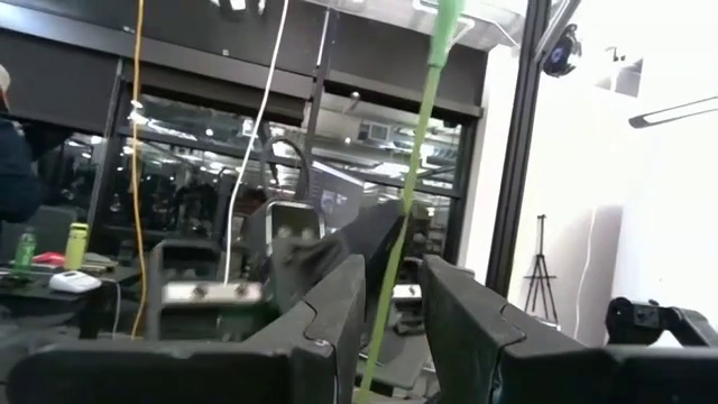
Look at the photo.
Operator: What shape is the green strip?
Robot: Long, thin and slightly curved
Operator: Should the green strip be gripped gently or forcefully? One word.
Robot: Gently
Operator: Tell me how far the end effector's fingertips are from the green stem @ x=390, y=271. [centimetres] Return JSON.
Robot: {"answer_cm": 5.4}
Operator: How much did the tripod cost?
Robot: The photo doesn't show the tripod's price, so I can't tell.
